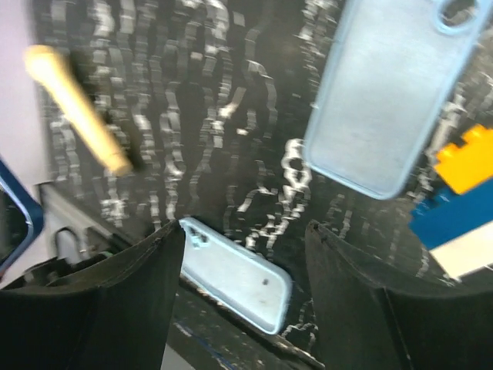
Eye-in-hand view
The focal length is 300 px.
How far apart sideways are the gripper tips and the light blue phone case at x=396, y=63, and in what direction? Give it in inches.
right by 4
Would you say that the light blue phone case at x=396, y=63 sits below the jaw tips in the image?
no
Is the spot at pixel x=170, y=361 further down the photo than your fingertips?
yes
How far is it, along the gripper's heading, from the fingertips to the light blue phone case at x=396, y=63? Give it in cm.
10
